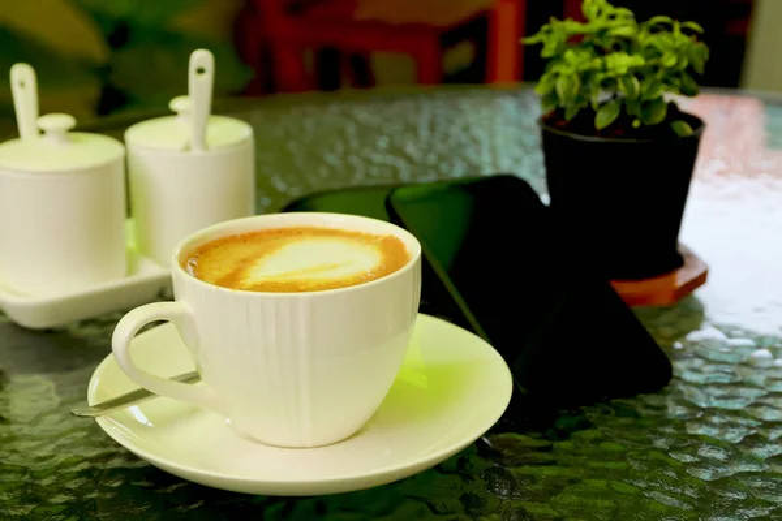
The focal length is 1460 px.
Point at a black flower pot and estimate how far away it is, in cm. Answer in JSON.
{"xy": [622, 197], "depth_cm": 68.1}
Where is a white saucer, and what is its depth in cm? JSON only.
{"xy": [365, 460], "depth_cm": 53.1}
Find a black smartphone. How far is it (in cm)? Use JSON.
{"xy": [529, 292], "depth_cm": 62.4}
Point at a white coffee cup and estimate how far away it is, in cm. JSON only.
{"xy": [287, 340], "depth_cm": 51.2}
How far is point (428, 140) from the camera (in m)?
0.919
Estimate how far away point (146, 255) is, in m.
0.726
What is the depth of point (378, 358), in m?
0.534
